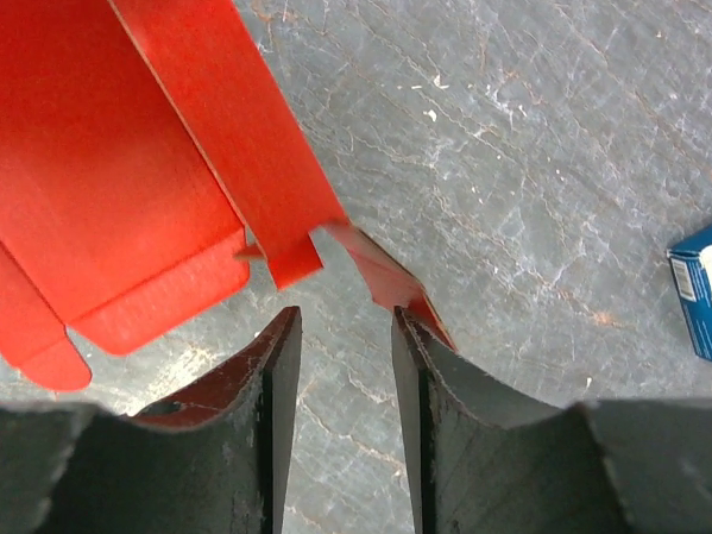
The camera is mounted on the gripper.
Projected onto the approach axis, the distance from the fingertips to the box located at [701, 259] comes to 15.7 cm.
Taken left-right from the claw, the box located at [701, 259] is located 29.4 cm to the right.
